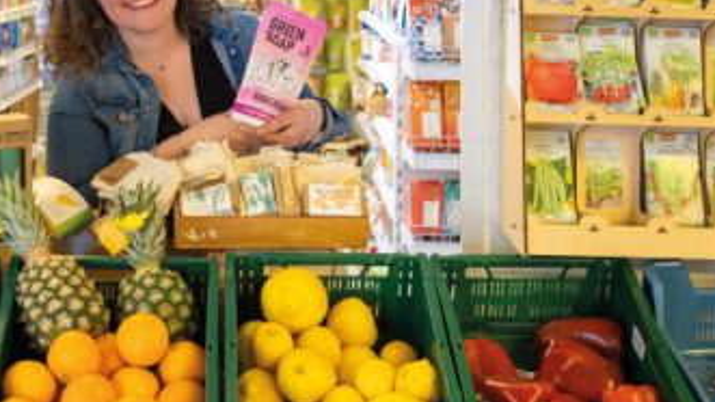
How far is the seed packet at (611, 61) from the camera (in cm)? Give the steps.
Opposite edges: (606, 20), (615, 111)
Actual size ≈ 23.7 cm
Size in pixels = sqrt((615 - 606)^2 + (111 - 20)^2) = 91 px
Focal length ≈ 1060 px
Depth = focal length * actual size / size in pixels = 1060 * 23.7 / 91 = 276.1 cm
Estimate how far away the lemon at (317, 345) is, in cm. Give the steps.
Opposite edges: (298, 334), (341, 354)
Actual size ≈ 10.9 cm
Size in pixels = sqrt((341 - 298)^2 + (354 - 334)^2) = 47 px
Depth = focal length * actual size / size in pixels = 1060 * 10.9 / 47 = 245.8 cm
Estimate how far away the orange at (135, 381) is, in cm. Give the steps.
Opposite edges: (111, 380), (158, 381)
Actual size ≈ 10.1 cm
Size in pixels = sqrt((158 - 111)^2 + (381 - 380)^2) = 47 px
Depth = focal length * actual size / size in pixels = 1060 * 10.1 / 47 = 227.8 cm
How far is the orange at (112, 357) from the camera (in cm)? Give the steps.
Opposite edges: (102, 334), (114, 373)
Actual size ≈ 8.8 cm
Size in pixels = sqrt((114 - 102)^2 + (373 - 334)^2) = 41 px
Depth = focal length * actual size / size in pixels = 1060 * 8.8 / 41 = 227.5 cm
